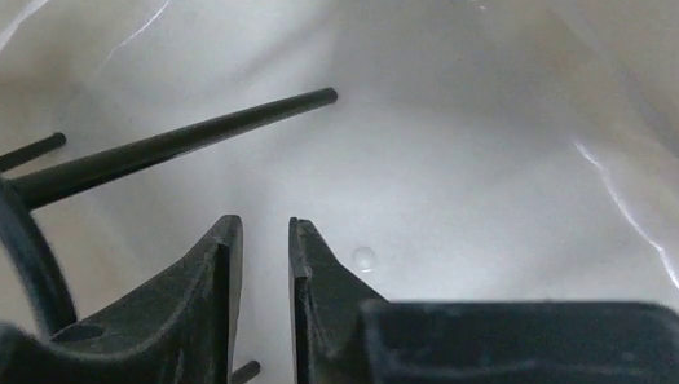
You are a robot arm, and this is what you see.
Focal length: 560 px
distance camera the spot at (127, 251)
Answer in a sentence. The spot at (127, 251) is at a depth of 8.6 in.
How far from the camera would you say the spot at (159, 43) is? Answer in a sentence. Measured from the camera, the spot at (159, 43) is 8.0 in away.
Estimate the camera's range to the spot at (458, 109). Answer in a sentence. Along the camera's viewing axis, the spot at (458, 109) is 7.2 in out.
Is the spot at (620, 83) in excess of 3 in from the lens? yes
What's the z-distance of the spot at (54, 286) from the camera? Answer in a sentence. In camera coordinates, the spot at (54, 286) has a depth of 3.0 in.
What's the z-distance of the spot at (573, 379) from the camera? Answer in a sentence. The z-distance from the camera to the spot at (573, 379) is 1.4 in.
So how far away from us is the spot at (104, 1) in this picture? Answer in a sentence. In this image, the depth of the spot at (104, 1) is roughly 8.0 in.
